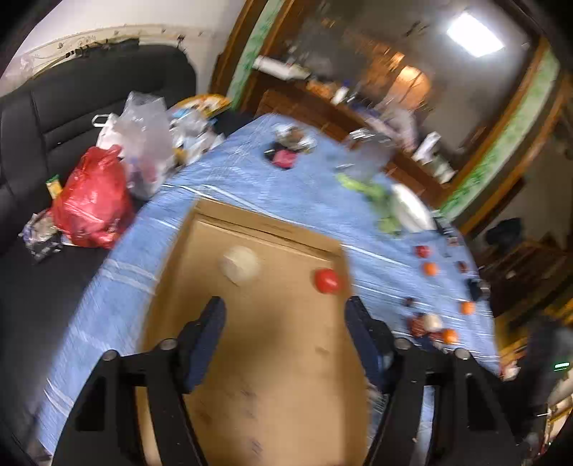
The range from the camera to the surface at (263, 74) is 37.0 in.
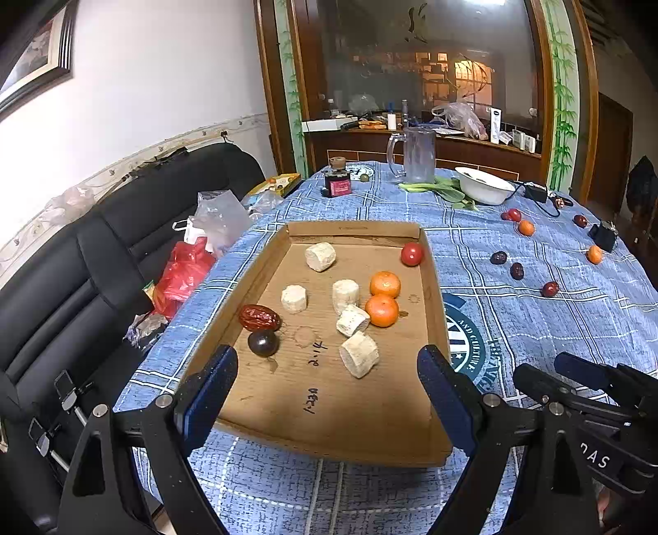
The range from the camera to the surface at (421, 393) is 7.3 in.
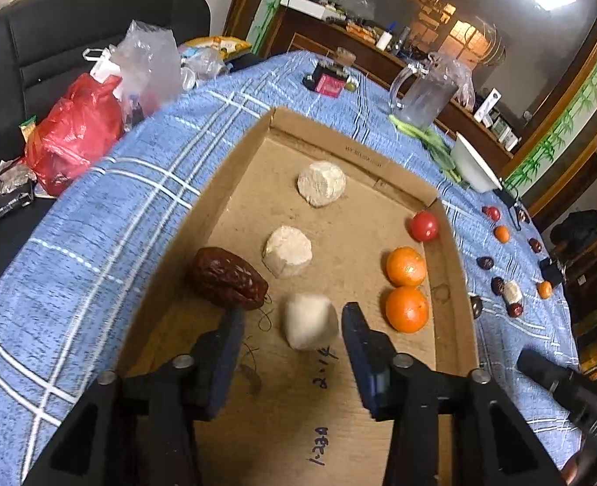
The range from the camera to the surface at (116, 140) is 18.1 in.
